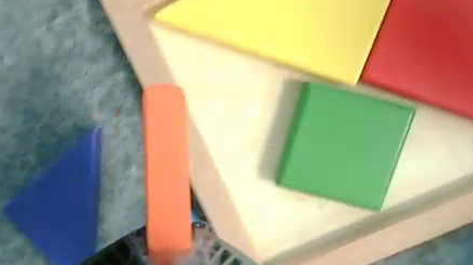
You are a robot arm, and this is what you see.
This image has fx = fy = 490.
A box must be placed so both the red triangle at [446, 50] and the yellow triangle at [303, 7] are to its left in the image. Which one should it sit just beside, the red triangle at [446, 50] or the yellow triangle at [303, 7]?
=> The red triangle
If sunlight bounced off a mirror at the blue triangle at [54, 210] and landed on the green square, which way in the frame would the reflected light travel, right or left?
=> Right
Explaining to a person looking back at the camera: is the red triangle at [446, 50] on their left or right relative to the green square?
=> Left
Starting a slow downward pan at the top of the picture, which would a viewer see before the other: the green square or the blue triangle at [54, 210]?
=> The green square
In pixel coordinates, is x of the yellow triangle at [303, 7] minus x of the blue triangle at [54, 210] positive or negative?
=> Positive
